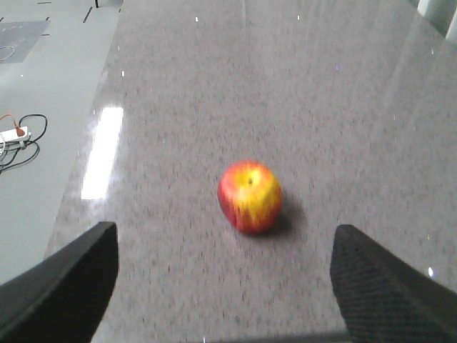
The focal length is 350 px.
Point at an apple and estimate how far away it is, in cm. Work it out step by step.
Pixel: (250, 194)
Edge pixels: (225, 171), (274, 220)
Span in pixels = sqrt((274 - 225)**2 + (220 - 171)**2) = 69 px
True span ~ 7.8 cm
Distance = focal length * true span / span in pixels = 350 * 7.8 / 69 = 39.6 cm
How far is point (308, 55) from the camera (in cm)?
68.0
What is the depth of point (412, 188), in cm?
44.9
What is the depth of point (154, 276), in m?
0.382
